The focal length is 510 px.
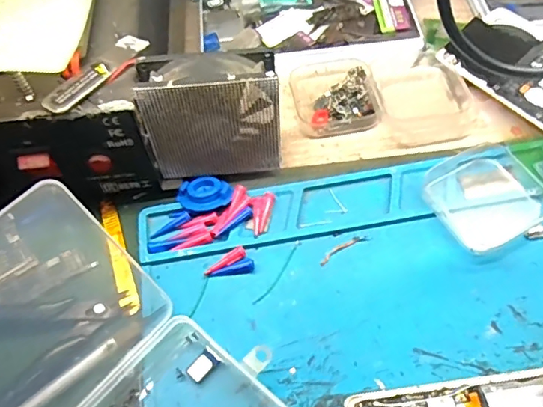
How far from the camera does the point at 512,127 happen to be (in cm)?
35.1

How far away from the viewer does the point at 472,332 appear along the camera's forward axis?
0.280 meters

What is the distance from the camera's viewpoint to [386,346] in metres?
0.279

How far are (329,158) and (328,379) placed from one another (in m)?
0.151

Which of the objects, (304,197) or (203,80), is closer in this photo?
(203,80)

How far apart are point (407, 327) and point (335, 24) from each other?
0.257 m

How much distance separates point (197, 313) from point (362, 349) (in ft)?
0.311

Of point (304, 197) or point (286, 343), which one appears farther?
point (304, 197)

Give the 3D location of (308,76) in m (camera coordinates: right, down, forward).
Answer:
(0.028, -0.097, 0.394)

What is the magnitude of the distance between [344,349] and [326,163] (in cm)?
13.1

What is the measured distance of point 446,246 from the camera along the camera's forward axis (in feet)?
1.008

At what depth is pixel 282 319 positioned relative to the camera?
291 mm

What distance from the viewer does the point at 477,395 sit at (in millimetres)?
257

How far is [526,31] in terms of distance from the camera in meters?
0.386

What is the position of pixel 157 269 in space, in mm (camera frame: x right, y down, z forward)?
(-69, 40, 311)

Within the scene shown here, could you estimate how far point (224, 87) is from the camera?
0.285m

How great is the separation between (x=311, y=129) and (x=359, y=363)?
16.8cm

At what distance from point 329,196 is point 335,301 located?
73 millimetres

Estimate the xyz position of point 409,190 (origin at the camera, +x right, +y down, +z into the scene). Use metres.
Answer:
(0.088, -0.008, 0.329)

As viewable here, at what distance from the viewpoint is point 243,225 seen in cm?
32.2

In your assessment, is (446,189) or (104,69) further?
(446,189)
